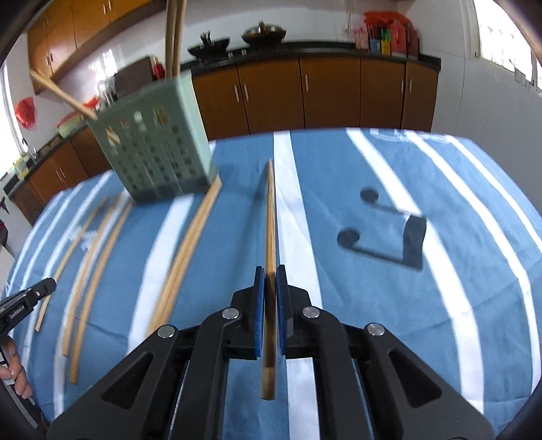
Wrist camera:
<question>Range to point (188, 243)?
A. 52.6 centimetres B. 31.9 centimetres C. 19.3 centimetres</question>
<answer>C</answer>
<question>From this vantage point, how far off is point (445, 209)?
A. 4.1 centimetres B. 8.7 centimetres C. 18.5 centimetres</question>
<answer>C</answer>
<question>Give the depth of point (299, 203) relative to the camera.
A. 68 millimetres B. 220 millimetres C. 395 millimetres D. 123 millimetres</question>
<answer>B</answer>
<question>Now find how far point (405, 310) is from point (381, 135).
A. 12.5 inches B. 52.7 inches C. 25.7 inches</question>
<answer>A</answer>
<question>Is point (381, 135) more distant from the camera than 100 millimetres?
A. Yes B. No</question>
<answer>A</answer>
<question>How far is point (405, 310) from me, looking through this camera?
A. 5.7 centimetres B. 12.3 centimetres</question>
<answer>B</answer>
